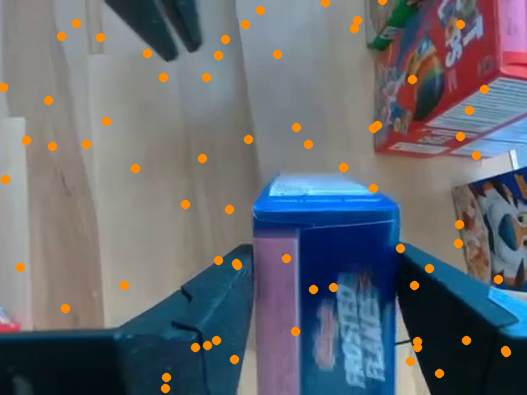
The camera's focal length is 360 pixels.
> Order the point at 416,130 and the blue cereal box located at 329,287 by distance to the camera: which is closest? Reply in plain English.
Between the point at 416,130 and the blue cereal box located at 329,287, the one that comes first in depth is the blue cereal box located at 329,287.
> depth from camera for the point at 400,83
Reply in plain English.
The estimated depth of the point at 400,83 from the camera is 214 mm.
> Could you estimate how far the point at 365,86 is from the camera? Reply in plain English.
In this image, the depth of the point at 365,86 is roughly 255 mm.
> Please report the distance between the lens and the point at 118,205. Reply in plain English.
Relative to the camera, the point at 118,205 sits at a depth of 268 mm.
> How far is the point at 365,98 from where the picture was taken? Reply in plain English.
The point at 365,98 lies at roughly 254 mm from the camera.
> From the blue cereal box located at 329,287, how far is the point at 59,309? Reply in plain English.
The direct distance between the blue cereal box located at 329,287 and the point at 59,309 works out to 229 mm.
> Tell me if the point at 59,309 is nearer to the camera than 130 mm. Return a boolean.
False
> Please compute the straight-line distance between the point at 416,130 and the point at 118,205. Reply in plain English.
The distance from the point at 416,130 to the point at 118,205 is 209 mm.
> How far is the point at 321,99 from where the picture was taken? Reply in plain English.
The estimated depth of the point at 321,99 from the camera is 250 mm.
